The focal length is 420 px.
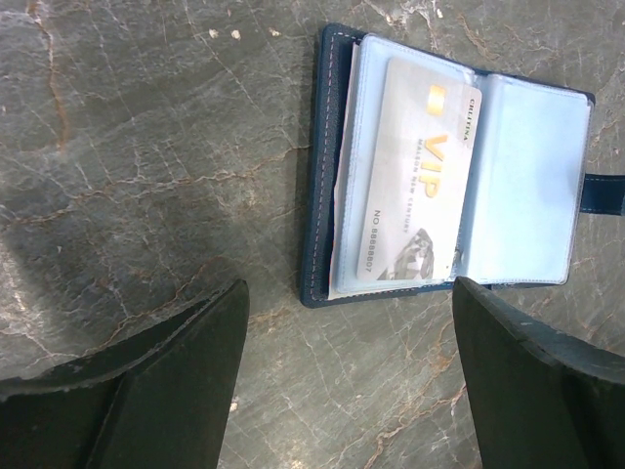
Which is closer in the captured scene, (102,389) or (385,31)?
(102,389)

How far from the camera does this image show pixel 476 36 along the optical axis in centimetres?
18.4

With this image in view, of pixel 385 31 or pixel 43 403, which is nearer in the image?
pixel 43 403

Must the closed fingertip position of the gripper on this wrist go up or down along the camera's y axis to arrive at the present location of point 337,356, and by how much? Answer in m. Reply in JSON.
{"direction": "down", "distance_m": 0.033}

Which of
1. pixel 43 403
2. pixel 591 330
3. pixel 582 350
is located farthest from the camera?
pixel 591 330

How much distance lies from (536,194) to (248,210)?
0.14 metres

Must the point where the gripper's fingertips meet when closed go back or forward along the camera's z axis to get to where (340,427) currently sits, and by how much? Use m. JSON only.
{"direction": "forward", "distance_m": 0.038}

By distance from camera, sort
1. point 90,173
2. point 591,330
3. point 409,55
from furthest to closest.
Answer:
point 591,330
point 409,55
point 90,173

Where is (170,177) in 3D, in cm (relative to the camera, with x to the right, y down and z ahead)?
(-4.5, -1.8, 13.9)

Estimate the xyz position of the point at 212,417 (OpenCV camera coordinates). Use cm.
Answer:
(-2.6, 4.8, 11.3)

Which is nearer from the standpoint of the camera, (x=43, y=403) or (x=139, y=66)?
(x=43, y=403)

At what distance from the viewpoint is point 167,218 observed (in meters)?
0.14

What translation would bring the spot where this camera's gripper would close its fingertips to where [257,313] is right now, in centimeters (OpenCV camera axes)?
(-3.3, 1.0, 1.1)

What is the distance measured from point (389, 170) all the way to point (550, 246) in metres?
0.10

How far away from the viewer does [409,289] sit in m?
0.18

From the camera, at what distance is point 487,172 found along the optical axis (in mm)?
185

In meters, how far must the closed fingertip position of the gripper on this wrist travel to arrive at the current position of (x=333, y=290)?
0.01

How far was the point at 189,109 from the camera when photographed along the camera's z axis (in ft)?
0.45

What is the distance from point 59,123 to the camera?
0.12 meters

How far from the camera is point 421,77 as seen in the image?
6.36 inches

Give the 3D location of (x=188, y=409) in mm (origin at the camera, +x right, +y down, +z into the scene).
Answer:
(-28, 40, 98)

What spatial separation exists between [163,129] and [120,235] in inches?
1.39

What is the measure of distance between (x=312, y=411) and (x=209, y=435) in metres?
0.08

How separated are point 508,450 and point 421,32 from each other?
0.508ft

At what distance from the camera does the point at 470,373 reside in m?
0.12

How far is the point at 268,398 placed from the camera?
168mm

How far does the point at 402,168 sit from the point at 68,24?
115 millimetres
